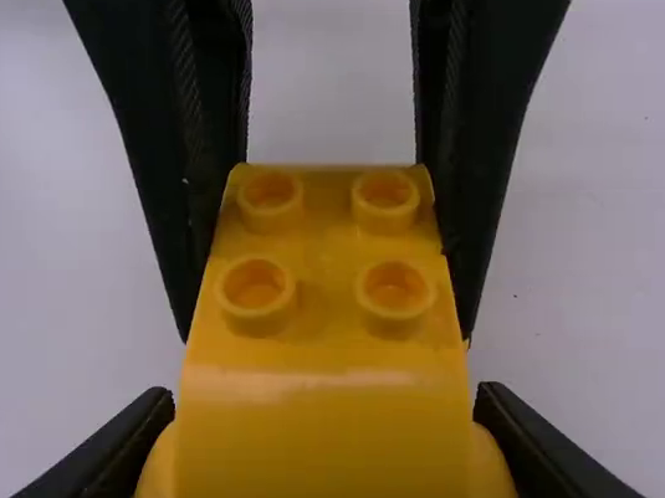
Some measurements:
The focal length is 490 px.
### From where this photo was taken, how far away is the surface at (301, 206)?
around 7.3 cm

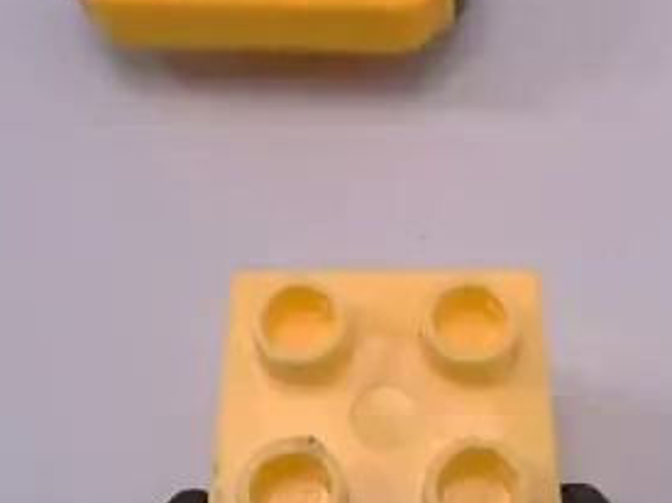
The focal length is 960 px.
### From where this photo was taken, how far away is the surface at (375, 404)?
around 9.2 cm

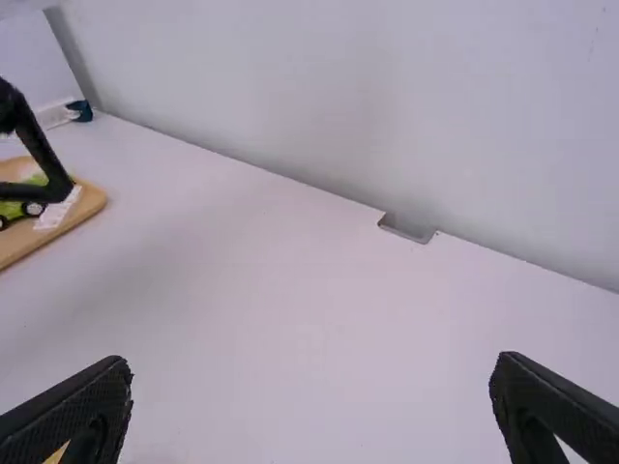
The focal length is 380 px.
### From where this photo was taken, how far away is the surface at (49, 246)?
around 47.2 cm

